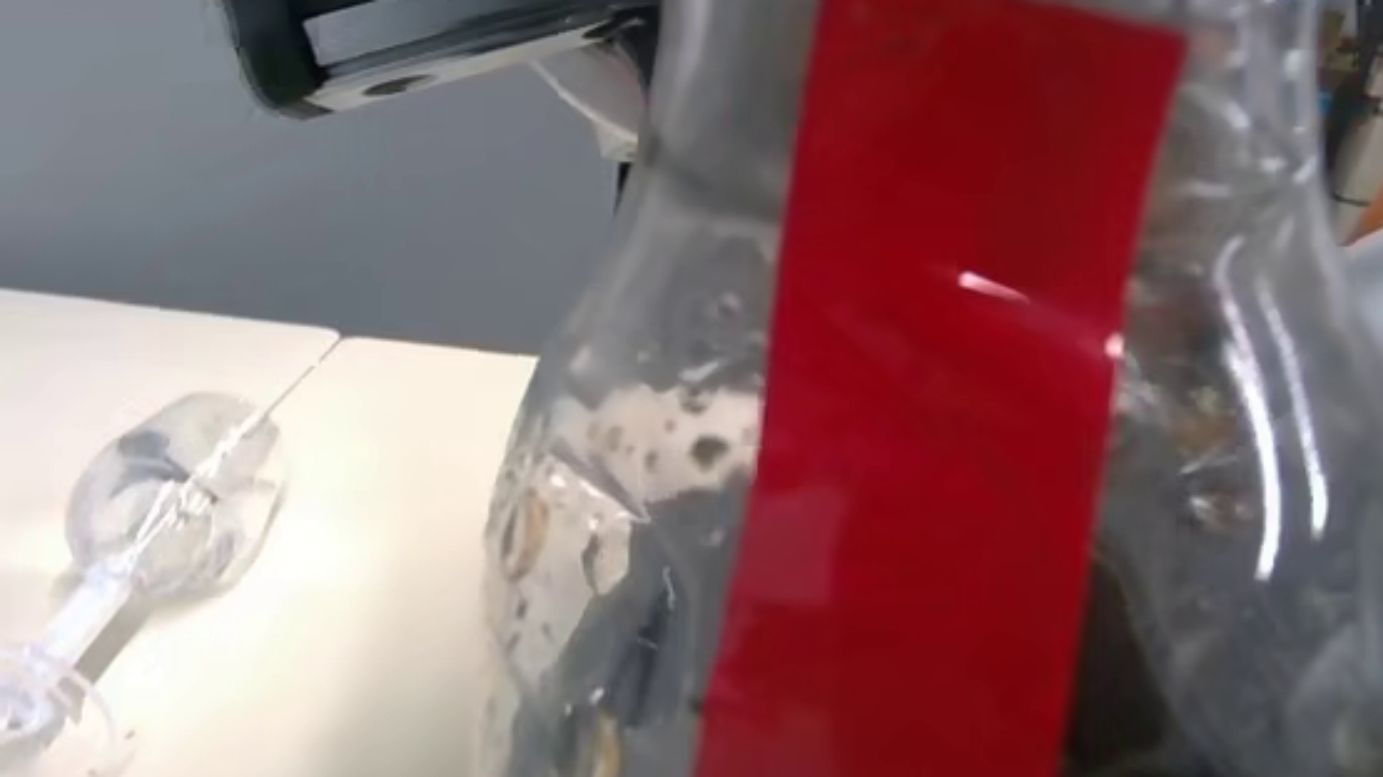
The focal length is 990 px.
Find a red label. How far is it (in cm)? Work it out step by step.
Pixel: (908, 506)
Edge pixels: (756, 483), (1090, 541)
Size in the image = sqrt((1090 - 756)^2 + (541 - 483)^2) = 339 px
Actual size: about 2.3 cm
Depth = focal length * actual size / size in the image = 990 * 2.3 / 339 = 6.7 cm
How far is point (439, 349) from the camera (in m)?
0.63
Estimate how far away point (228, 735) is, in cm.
34.1
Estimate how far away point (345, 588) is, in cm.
41.8
